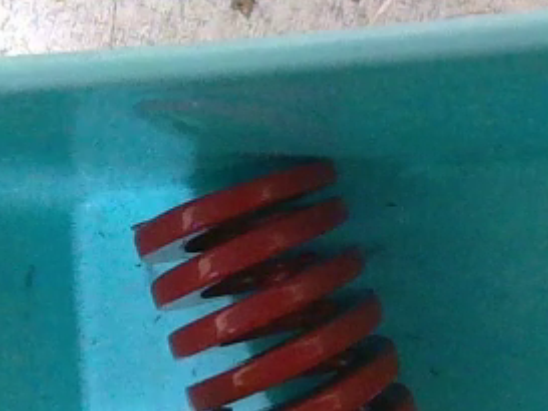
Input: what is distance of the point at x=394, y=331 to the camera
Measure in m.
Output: 0.126 m
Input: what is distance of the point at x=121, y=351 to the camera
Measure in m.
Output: 0.136 m
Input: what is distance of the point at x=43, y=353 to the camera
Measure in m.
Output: 0.128 m
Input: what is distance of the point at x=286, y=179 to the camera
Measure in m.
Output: 0.105 m
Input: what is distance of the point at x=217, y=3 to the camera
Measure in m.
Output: 0.134 m
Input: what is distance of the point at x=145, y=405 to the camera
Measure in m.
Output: 0.135 m
